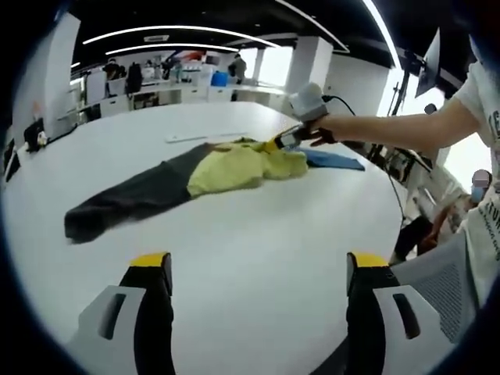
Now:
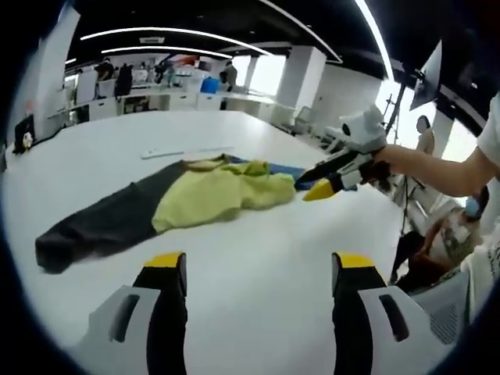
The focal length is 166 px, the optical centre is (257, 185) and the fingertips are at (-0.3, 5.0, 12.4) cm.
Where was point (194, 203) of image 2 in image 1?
[223, 174]
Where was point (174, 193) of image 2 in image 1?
[204, 166]
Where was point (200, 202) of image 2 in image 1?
[227, 173]
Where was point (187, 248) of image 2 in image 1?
[214, 214]
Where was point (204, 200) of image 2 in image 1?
[231, 171]
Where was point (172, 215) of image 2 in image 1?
[204, 182]
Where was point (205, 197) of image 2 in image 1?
[231, 169]
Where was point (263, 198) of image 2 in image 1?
[280, 171]
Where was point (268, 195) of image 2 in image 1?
[284, 169]
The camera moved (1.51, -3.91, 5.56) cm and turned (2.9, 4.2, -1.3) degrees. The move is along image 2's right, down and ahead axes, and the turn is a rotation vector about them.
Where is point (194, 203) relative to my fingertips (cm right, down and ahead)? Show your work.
In image 1: (223, 174)
Lens distortion: small
With the camera's turn undone = (223, 174) rotated by (-2.9, -4.2, 1.3) degrees = (210, 181)
Parallax in y = 181 - 203 = -22 px
Pixels from centre = 181 - 185 = -4 px
Depth = (focal length * move down - pixels from centre * move ahead) / parallax = (166 * (-3.91) - (-4) * 5.56) / (-22) = (-649.06 - (-22.24)) / (-22) = -626.82 / (-22) = 28.5 cm
Right of the camera ≈ -11.3 cm
Down from the camera ≈ 3.3 cm
Offset = (right, down, depth) - fingertips = (-11.3, 3.3, 28.5) - (-0.3, 5.0, 12.4) = (-11.0, -1.7, 16.1) cm
Is that point where the fingertips would close? no
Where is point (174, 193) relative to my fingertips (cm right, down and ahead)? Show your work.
In image 1: (204, 166)
Lens distortion: too large to triangulate
Depth ≈ 28.3 cm
Right of the camera ≈ -15.5 cm
Down from the camera ≈ 1.6 cm
Offset = (right, down, depth) - fingertips = (-15.5, 1.6, 28.3) - (-0.3, 5.0, 12.4) = (-15.2, -3.4, 15.9) cm
Is that point where the fingertips would close? no
